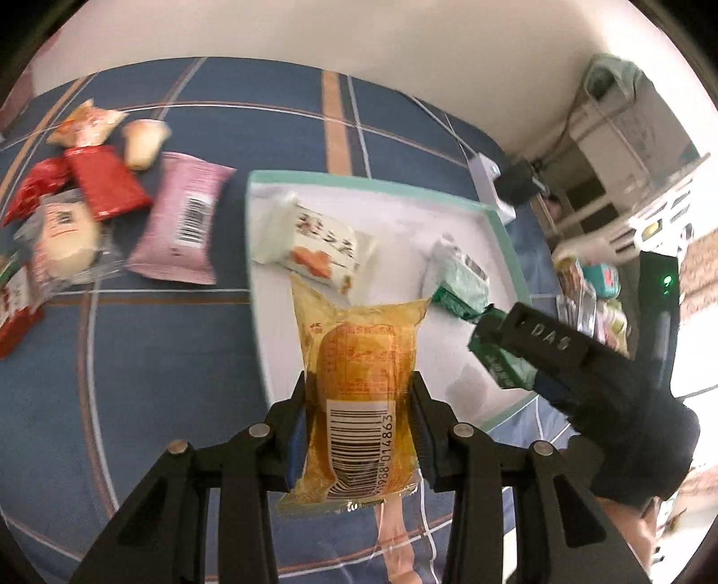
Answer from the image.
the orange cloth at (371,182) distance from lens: not in view
tray position in the image: (502,234)
blue checked cloth visible: YES
distance camera to the white packet at (314,247): 0.192 m
camera depth of the spot at (328,352): 0.099 m
the pink packet distance from lens: 0.145 m
